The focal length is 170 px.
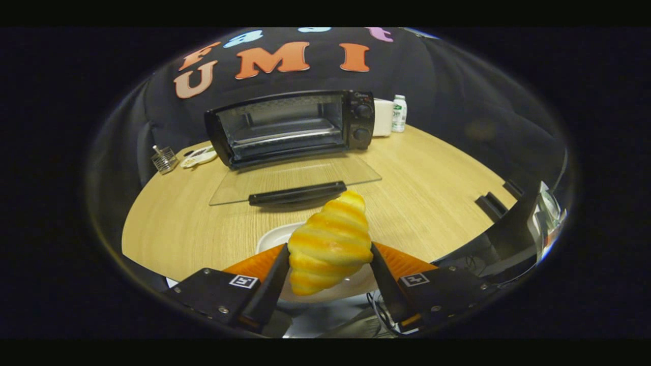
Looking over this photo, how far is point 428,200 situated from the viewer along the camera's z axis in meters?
0.25

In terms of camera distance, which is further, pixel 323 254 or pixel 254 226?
pixel 254 226

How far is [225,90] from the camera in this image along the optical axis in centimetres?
59.6

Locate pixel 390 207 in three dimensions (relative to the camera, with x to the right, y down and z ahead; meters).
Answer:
(0.093, 0.032, 0.244)

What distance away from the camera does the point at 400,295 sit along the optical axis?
0.06m

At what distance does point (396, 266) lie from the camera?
92 millimetres

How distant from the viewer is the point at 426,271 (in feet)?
0.24

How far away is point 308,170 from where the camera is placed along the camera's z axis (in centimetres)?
34.0

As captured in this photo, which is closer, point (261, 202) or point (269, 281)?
point (269, 281)

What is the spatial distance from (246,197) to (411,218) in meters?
0.28

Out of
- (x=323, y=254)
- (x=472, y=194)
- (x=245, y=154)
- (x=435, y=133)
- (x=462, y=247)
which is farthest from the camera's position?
(x=435, y=133)

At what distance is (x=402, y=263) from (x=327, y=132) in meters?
0.34

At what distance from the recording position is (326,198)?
263 mm

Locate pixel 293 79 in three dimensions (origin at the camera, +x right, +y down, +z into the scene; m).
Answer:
(-0.187, -0.643, 0.649)

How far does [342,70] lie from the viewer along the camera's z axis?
0.65 meters

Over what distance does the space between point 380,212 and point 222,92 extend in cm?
98.6

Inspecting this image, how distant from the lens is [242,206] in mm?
260

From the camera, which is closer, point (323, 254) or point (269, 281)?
point (269, 281)

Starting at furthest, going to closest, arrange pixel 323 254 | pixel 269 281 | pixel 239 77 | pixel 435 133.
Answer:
pixel 435 133
pixel 239 77
pixel 323 254
pixel 269 281

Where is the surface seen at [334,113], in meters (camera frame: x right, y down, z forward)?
(0.010, -0.214, 0.370)

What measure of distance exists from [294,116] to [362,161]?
30.6 centimetres

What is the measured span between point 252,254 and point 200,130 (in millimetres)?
1020

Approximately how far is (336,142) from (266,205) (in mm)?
236
